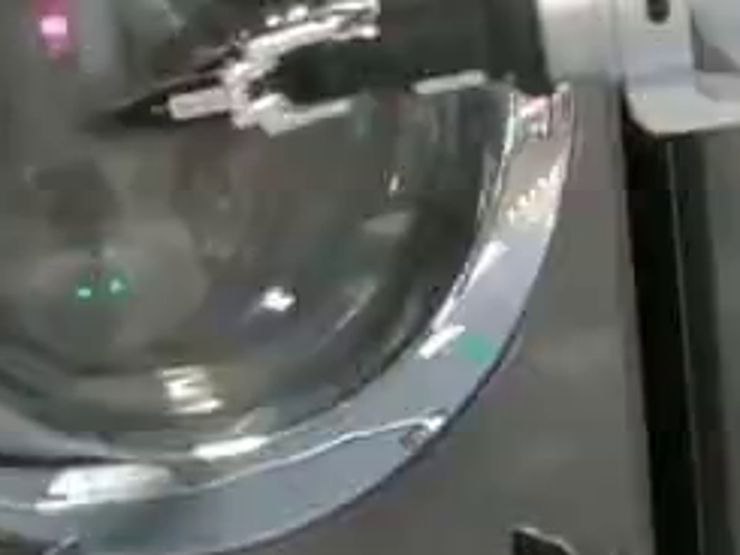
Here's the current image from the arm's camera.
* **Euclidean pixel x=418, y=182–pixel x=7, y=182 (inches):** 10
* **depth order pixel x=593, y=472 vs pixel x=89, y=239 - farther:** pixel x=593, y=472
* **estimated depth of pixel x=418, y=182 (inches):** 25
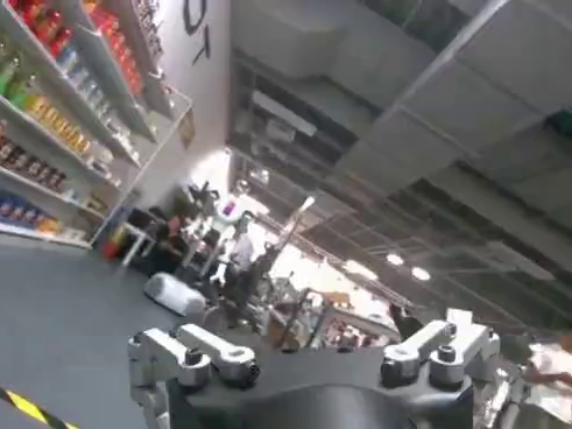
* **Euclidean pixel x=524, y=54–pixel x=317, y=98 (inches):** 109
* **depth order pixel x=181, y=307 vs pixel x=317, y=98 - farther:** pixel x=317, y=98
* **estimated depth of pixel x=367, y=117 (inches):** 198
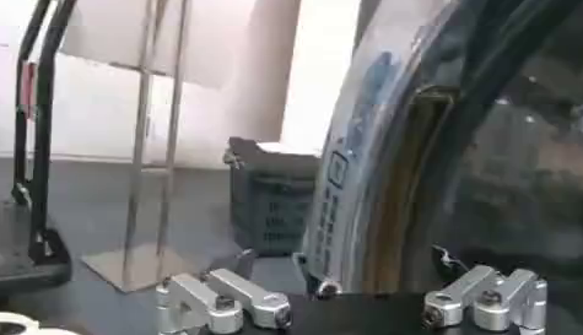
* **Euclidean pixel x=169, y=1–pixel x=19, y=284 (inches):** 37
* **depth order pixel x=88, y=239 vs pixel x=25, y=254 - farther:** pixel x=88, y=239
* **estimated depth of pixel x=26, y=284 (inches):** 33
